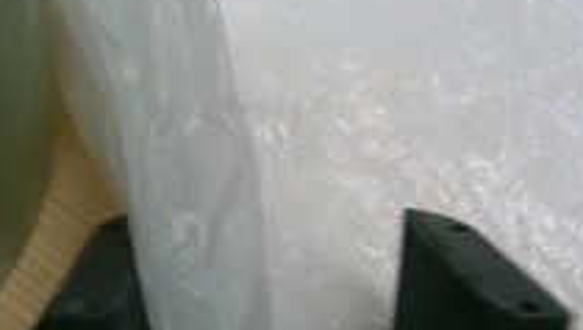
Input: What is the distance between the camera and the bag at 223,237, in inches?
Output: 3.9 inches
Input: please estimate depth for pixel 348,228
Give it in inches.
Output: 4.2 inches
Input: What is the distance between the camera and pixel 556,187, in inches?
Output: 4.8 inches
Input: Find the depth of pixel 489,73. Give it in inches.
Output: 5.9 inches
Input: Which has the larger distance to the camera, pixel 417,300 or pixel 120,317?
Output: pixel 417,300
